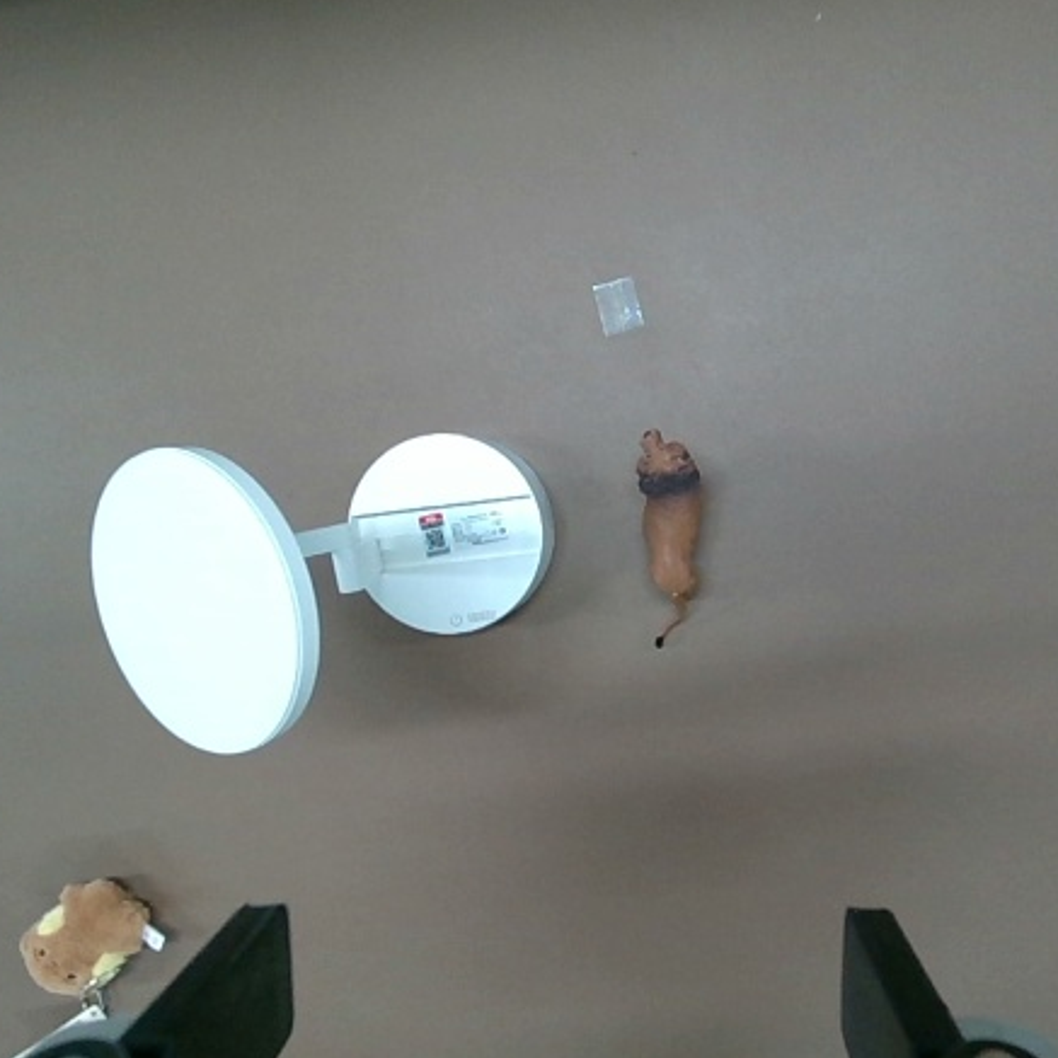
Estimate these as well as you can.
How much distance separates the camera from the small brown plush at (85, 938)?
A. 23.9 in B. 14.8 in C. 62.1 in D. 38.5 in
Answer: A.
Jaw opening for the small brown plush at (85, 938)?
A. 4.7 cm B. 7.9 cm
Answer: B.
